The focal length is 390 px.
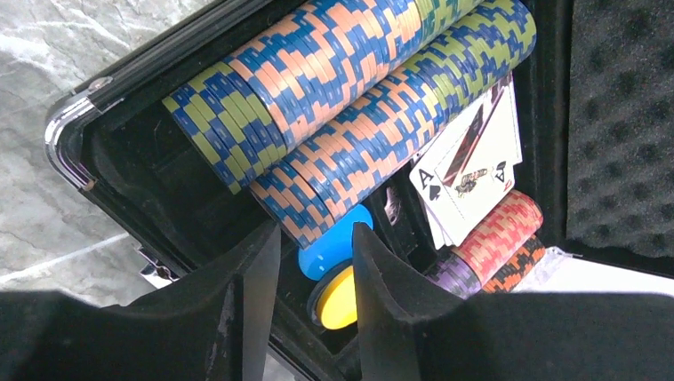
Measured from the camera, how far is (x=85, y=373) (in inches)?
1.50

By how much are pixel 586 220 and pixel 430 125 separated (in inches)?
8.68

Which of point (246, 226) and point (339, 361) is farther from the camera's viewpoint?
point (339, 361)

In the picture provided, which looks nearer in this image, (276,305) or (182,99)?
(182,99)

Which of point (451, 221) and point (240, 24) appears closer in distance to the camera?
point (240, 24)

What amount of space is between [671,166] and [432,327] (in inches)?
11.12

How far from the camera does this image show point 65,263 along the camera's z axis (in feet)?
0.486

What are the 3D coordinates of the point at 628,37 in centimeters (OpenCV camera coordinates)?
(15.2, -8.0, 20.0)

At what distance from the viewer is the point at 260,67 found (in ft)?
0.391

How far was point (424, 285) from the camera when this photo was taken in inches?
3.38

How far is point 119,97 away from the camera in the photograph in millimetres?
104

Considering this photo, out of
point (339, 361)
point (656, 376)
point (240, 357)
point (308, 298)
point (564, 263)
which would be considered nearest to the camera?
point (656, 376)

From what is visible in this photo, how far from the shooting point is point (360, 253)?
0.110m

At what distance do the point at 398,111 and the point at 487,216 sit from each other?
0.152m

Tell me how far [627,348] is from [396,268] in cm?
6.6

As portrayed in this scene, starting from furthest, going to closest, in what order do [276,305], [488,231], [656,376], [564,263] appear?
[564,263] > [488,231] > [276,305] > [656,376]

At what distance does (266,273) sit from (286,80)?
0.060 metres

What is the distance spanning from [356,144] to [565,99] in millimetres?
166

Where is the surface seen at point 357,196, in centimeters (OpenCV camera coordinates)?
(0.8, 0.3, 15.9)

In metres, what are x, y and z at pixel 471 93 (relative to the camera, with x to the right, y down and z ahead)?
(0.061, -0.044, 0.174)

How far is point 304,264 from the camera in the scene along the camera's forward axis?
0.681ft

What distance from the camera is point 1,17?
0.358 feet

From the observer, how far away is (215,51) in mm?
123
